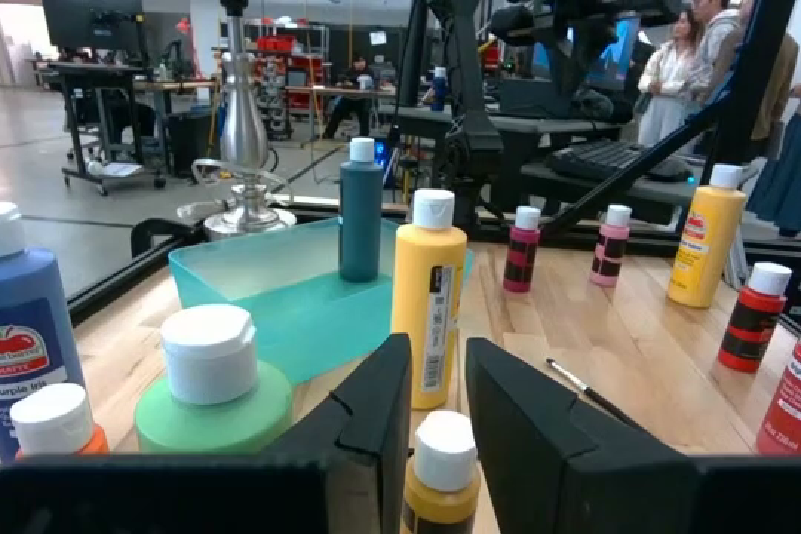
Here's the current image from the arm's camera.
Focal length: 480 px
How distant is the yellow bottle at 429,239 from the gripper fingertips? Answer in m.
The yellow bottle at 429,239 is 0.215 m away.

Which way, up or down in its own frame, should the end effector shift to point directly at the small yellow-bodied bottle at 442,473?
It's down in the gripper's frame.

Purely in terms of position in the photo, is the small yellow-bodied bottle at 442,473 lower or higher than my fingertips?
The small yellow-bodied bottle at 442,473 is lower in the photo.

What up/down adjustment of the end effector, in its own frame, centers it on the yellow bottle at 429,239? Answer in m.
It's 0.034 m down in the gripper's frame.

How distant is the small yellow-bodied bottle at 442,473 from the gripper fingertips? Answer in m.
The small yellow-bodied bottle at 442,473 is 0.102 m away.

